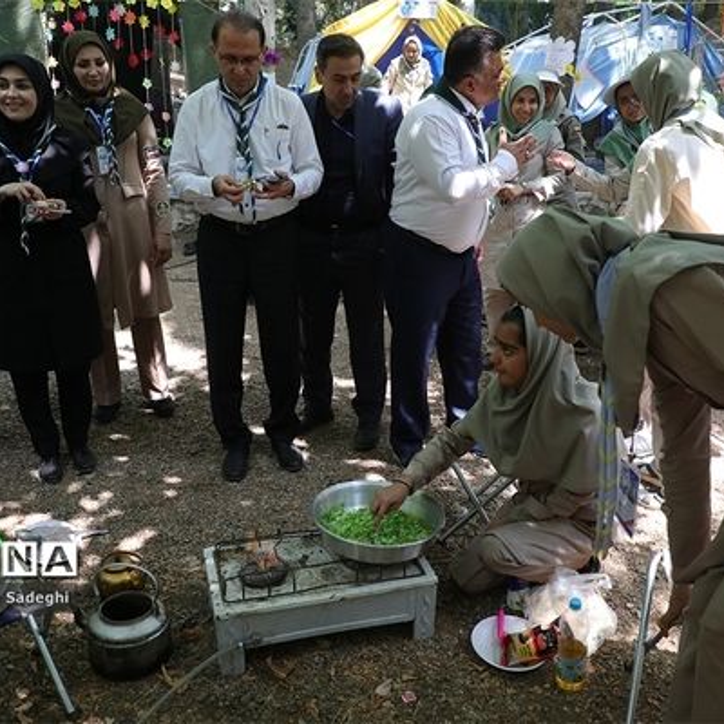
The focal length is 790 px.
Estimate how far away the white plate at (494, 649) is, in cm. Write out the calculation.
Edge pixels: (471, 629), (542, 663)
Real span ≈ 28.7 cm
Apparent span = √((542 - 471)² + (663 - 629)²) = 79 px
Distance = focal length × real span / apparent span = 790 × 28.7 / 79 = 287.0 cm
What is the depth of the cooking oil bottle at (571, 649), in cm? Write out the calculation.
Edge pixels: (571, 595), (571, 691)
Real span ≈ 33.1 cm
Apparent span = 691 - 595 = 96 px
Distance = focal length × real span / apparent span = 790 × 33.1 / 96 = 272.4 cm
